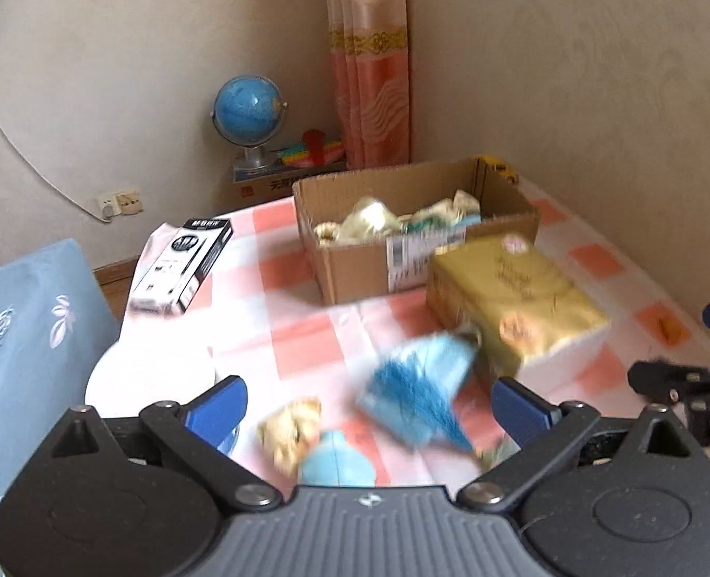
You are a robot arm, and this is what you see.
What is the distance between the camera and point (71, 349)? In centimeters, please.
63.1 cm
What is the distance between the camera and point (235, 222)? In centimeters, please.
49.5 cm
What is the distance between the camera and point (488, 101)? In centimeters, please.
59.1 cm
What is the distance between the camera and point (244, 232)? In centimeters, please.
47.4 cm
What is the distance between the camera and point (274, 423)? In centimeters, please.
24.3 cm
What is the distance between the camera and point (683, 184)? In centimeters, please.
28.6 cm
